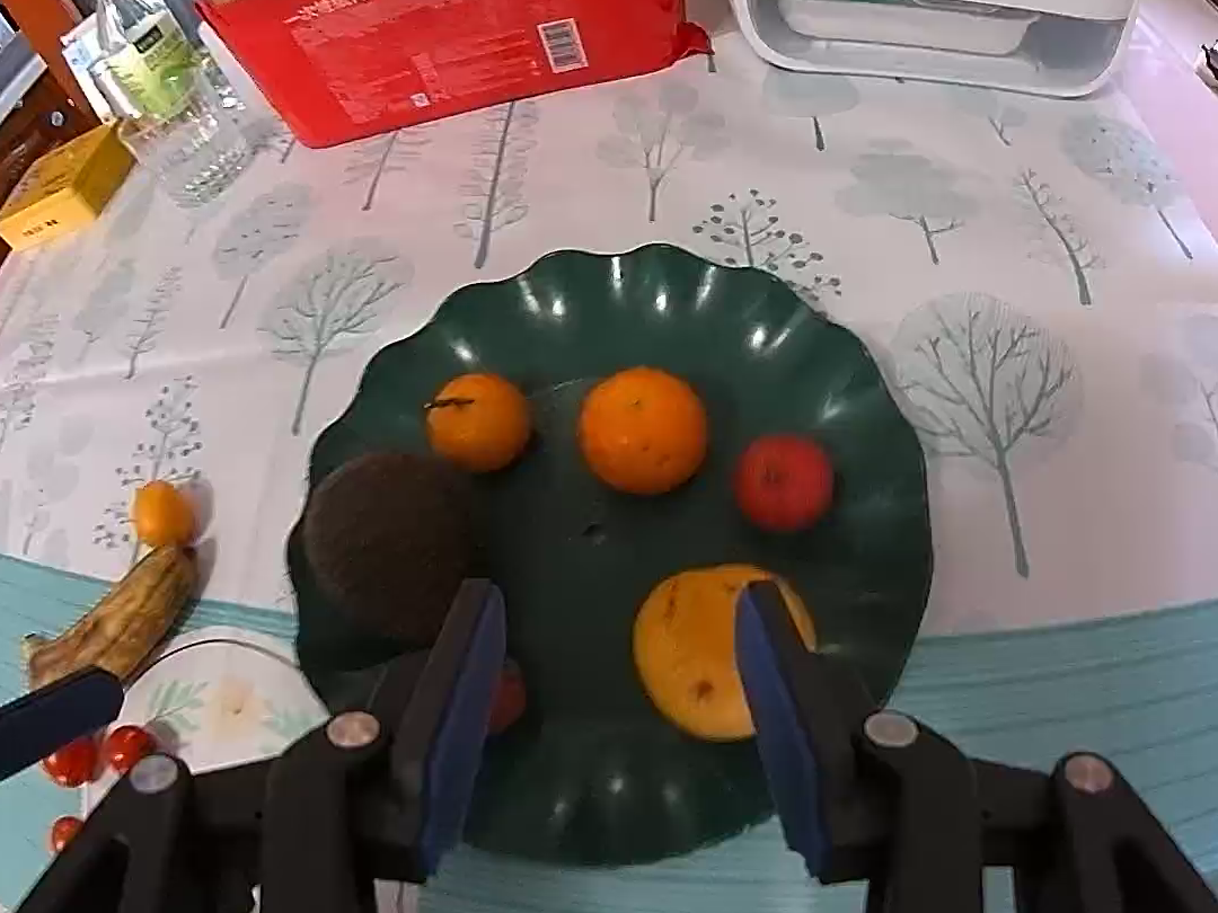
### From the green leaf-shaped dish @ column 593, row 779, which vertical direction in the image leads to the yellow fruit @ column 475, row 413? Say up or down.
up

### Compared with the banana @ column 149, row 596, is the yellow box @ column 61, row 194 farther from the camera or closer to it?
farther

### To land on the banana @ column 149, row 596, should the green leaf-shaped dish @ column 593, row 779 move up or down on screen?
up

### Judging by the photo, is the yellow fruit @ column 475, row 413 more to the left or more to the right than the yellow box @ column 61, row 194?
right

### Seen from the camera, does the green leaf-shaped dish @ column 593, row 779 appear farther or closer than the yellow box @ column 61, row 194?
closer

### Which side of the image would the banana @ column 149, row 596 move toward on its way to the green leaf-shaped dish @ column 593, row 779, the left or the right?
right

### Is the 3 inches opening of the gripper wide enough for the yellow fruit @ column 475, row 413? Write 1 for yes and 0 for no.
1

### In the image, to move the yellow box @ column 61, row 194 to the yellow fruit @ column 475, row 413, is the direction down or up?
down

